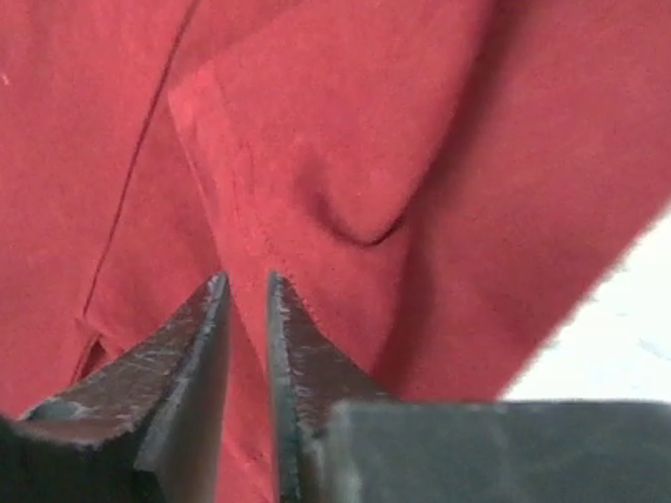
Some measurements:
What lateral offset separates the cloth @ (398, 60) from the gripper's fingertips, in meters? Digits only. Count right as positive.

0.042

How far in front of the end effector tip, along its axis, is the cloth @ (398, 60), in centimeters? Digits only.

7.3

